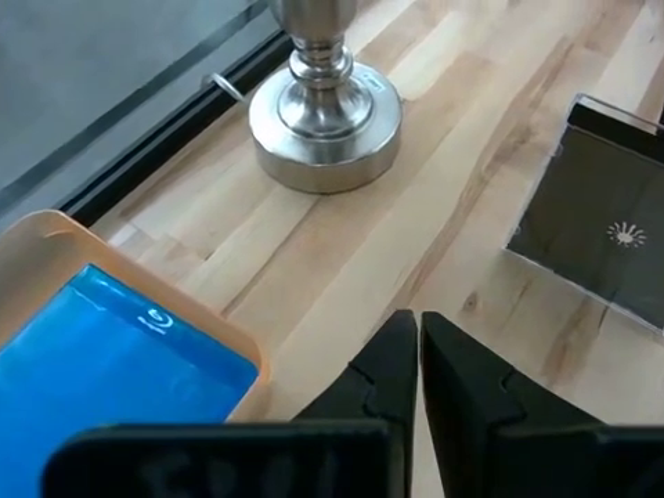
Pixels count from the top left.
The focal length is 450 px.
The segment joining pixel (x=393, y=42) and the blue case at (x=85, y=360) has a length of forty centimetres.
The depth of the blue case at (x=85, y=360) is twenty-seven centimetres.
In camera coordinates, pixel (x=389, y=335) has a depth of nine centimetres.
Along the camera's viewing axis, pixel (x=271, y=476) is four centimetres out.
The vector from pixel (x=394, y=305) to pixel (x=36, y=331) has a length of twenty-two centimetres.
